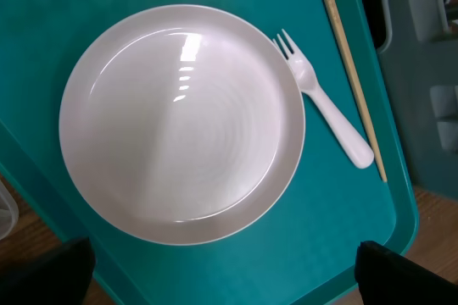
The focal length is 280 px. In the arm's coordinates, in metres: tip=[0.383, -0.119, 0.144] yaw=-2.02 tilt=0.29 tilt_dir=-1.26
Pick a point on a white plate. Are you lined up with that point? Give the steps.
White plate: at (182, 118)
Where the gripper would land: (187, 150)
Error right in the image ≈ -0.003 m
Error up in the image ≈ 0.027 m
Image right, in the arm's axes = (cos(yaw), sin(yaw)) = (cos(-2.02), sin(-2.02)) = (-0.434, -0.901)
Image up, in the arm's axes = (-sin(yaw), cos(yaw)) = (0.901, -0.434)
Move = error right × image right + error up × image up = -0.003 × (-0.434, -0.901) + 0.027 × (0.901, -0.434) = (0.026, -0.009) m
Goal = tip + move = (0.383, -0.119) + (0.026, -0.009) = (0.409, -0.128) m
Length of the move = √(0.026² + (-0.009)²) = 0.028 m
Lined up (within 0.02 m)? 0.028 ≥ 0.02, so no
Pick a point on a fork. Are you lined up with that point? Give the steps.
Fork: at (355, 146)
Where the gripper would land: (187, 150)
Error right in the image ≈ 0.158 m
Error up in the image ≈ -0.001 m
Image right, in the arm's axes = (cos(yaw), sin(yaw)) = (cos(-2.02), sin(-2.02)) = (-0.434, -0.901)
Image up, in the arm's axes = (-sin(yaw), cos(yaw)) = (0.901, -0.434)
Move = error right × image right + error up × image up = 0.158 × (-0.434, -0.901) + (-0.001) × (0.901, -0.434) = (-0.069, -0.142) m
Goal = tip + move = (0.383, -0.119) + (-0.069, -0.142) = (0.314, -0.261) m
Length of the move = √((-0.069)² + (-0.142)²) = 0.158 m
Lined up (within 0.02 m)? 0.158 ≥ 0.02, so no
